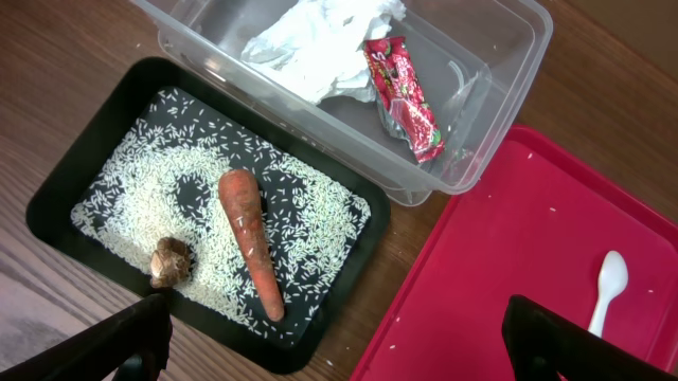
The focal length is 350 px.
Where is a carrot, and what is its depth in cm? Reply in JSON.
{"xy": [238, 189], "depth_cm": 30.5}
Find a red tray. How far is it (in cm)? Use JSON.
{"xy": [525, 234], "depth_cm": 37.1}
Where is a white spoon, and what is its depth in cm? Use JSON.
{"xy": [612, 278], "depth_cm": 37.1}
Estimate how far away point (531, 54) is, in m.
0.290
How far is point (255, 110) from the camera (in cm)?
31.4
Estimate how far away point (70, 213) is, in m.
0.318
